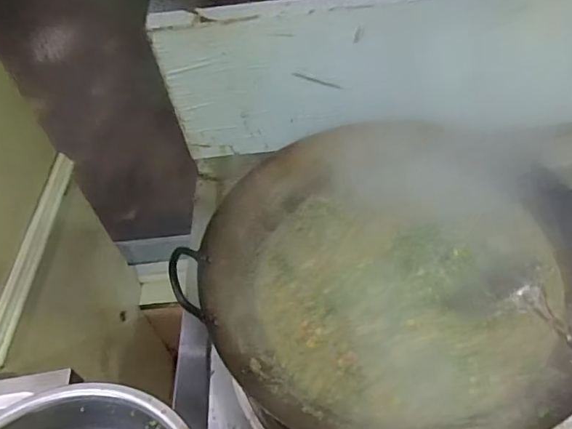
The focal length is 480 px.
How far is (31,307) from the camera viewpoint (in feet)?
2.830

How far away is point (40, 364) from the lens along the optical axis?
2.832 ft

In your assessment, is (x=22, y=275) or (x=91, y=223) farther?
(x=91, y=223)

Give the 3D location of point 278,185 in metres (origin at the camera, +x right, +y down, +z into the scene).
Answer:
(-0.009, -0.039, 0.711)

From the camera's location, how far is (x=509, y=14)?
75.8 centimetres

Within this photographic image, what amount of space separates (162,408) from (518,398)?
1.325ft

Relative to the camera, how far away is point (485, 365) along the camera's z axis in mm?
541

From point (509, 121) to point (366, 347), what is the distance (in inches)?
20.26

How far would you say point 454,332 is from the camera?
57.3cm

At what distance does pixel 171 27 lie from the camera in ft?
2.440

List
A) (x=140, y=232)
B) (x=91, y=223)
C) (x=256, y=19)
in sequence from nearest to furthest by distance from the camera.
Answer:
1. (x=256, y=19)
2. (x=91, y=223)
3. (x=140, y=232)

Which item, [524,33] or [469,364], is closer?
[469,364]

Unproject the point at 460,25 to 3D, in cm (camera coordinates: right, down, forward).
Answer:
(27.2, -28.9, 77.1)

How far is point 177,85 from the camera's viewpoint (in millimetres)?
809

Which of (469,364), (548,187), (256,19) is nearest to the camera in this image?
(469,364)

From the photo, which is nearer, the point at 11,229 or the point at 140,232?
the point at 11,229

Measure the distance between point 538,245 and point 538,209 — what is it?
53 millimetres

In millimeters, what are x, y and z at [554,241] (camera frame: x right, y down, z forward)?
(354, 37, 618)

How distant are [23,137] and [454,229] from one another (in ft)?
2.568

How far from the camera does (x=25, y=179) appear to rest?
0.926m

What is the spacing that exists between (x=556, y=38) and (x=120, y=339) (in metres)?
1.136

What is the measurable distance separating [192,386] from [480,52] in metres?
0.694

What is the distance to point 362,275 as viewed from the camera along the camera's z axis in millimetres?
642
